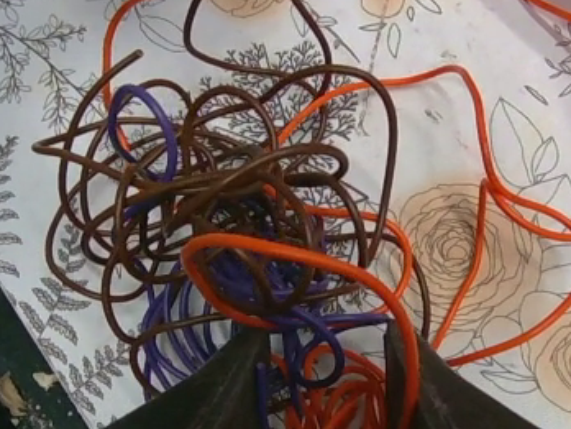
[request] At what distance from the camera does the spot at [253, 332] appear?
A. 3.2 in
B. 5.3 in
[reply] B
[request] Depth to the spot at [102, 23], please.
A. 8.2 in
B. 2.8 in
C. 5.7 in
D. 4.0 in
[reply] A
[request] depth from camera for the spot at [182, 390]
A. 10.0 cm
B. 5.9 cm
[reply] A
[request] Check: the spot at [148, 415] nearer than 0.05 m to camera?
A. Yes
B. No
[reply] B
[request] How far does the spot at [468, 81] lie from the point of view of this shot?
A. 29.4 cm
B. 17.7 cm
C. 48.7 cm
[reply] B
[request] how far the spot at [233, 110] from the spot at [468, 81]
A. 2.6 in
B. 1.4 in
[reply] A
